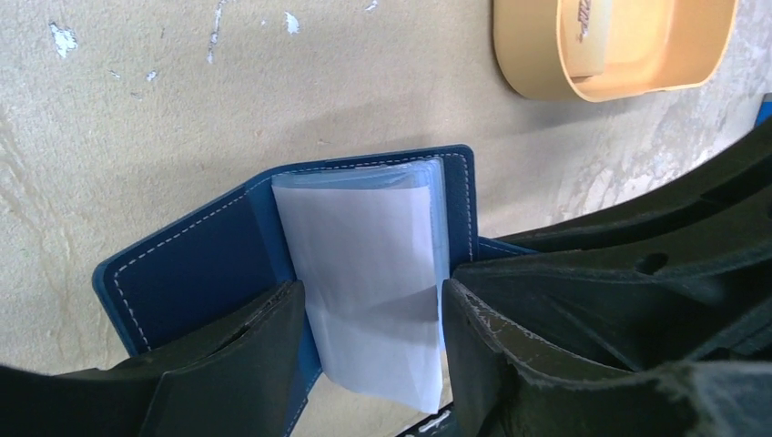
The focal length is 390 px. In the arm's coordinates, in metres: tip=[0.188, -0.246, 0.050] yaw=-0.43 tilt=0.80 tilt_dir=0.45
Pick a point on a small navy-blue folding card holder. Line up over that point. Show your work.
Small navy-blue folding card holder: at (196, 273)
Where the gripper would land: (371, 288)
Error right in the image: about -0.058 m
Error up in the image: about 0.016 m
Image right, in the arm's axes = (cos(yaw), sin(yaw)) = (cos(-0.43), sin(-0.43)) = (0.909, -0.417)
Image up, in the arm's axes = (-sin(yaw), cos(yaw)) = (0.417, 0.909)
Move = error right * image right + error up * image up = -0.058 * (0.909, -0.417) + 0.016 * (0.417, 0.909) = (-0.046, 0.039) m
Goal = tip + move = (0.188, -0.246) + (-0.046, 0.039) = (0.142, -0.207) m
Distance to move = sqrt((-0.046)^2 + 0.039^2) = 0.060 m
Lined up to begin with (within 0.02 m)? 0.060 >= 0.02, so no
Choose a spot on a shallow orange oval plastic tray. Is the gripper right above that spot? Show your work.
Shallow orange oval plastic tray: at (537, 84)
Where the gripper would land: (371, 288)
Error right in the image: about 0.104 m
Error up in the image: about 0.081 m
Image right, in the arm's axes = (cos(yaw), sin(yaw)) = (cos(-0.43), sin(-0.43)) = (0.909, -0.417)
Image up, in the arm's axes = (-sin(yaw), cos(yaw)) = (0.417, 0.909)
Move = error right * image right + error up * image up = 0.104 * (0.909, -0.417) + 0.081 * (0.417, 0.909) = (0.128, 0.030) m
Goal = tip + move = (0.188, -0.246) + (0.128, 0.030) = (0.316, -0.216) m
Distance to move = sqrt(0.128^2 + 0.030^2) = 0.131 m
Lined up (within 0.02 m)? 0.131 >= 0.02, so no
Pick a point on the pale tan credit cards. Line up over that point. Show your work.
Pale tan credit cards: at (587, 36)
Where the gripper would land: (371, 288)
Error right in the image: about 0.157 m
Error up in the image: about 0.112 m
Image right, in the arm's axes = (cos(yaw), sin(yaw)) = (cos(-0.43), sin(-0.43)) = (0.909, -0.417)
Image up, in the arm's axes = (-sin(yaw), cos(yaw)) = (0.417, 0.909)
Move = error right * image right + error up * image up = 0.157 * (0.909, -0.417) + 0.112 * (0.417, 0.909) = (0.189, 0.036) m
Goal = tip + move = (0.188, -0.246) + (0.189, 0.036) = (0.377, -0.210) m
Distance to move = sqrt(0.189^2 + 0.036^2) = 0.192 m
Lined up to begin with (within 0.02 m)? 0.192 >= 0.02, so no
